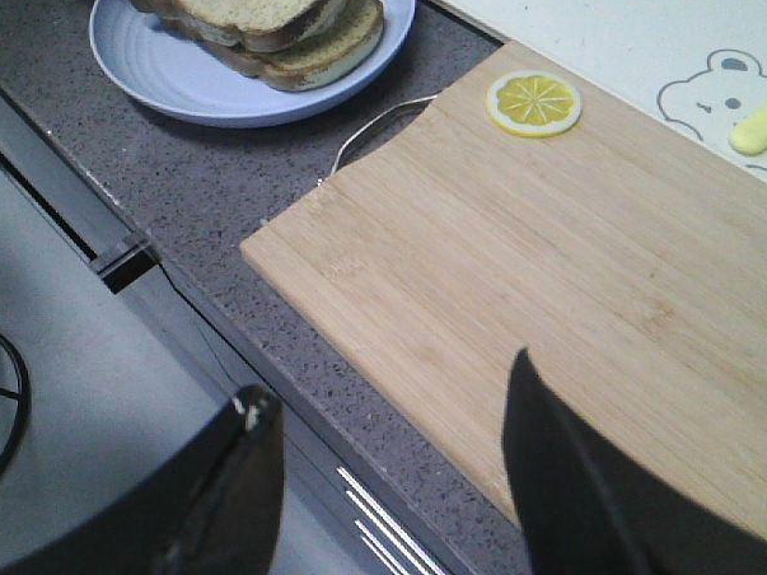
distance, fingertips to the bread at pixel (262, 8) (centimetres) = 35
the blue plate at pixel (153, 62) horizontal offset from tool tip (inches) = left by 6
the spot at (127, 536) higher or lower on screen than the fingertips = lower
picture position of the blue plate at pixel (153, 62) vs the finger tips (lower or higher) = higher
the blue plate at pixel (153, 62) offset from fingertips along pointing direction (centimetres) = 37
